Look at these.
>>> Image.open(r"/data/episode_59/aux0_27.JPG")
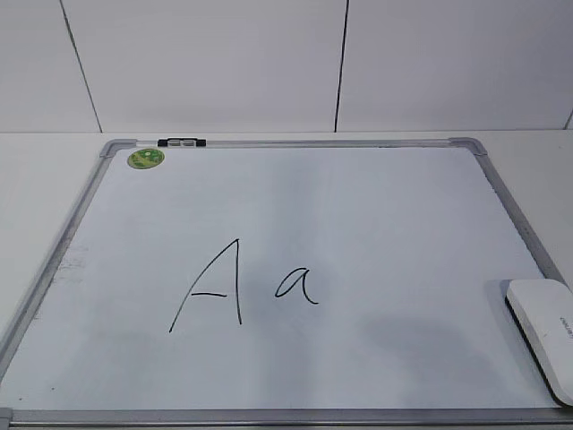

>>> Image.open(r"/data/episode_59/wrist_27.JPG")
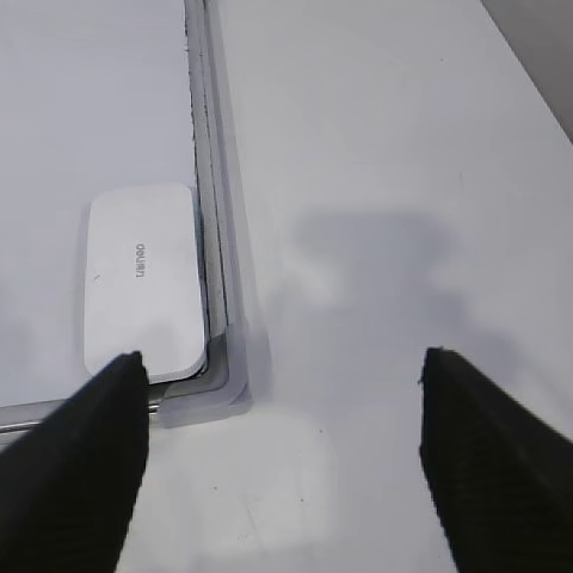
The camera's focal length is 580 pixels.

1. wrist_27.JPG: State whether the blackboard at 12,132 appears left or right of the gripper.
Left
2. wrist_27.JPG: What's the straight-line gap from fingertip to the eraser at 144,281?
8.3 inches
